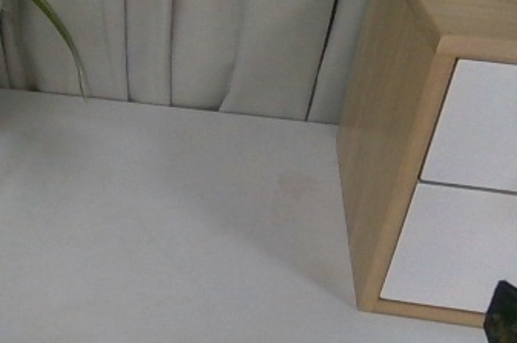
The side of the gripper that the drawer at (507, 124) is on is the right.
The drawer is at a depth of 13.8 in.
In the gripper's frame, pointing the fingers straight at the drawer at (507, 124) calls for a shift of 7.3 in right and 3.1 in down.
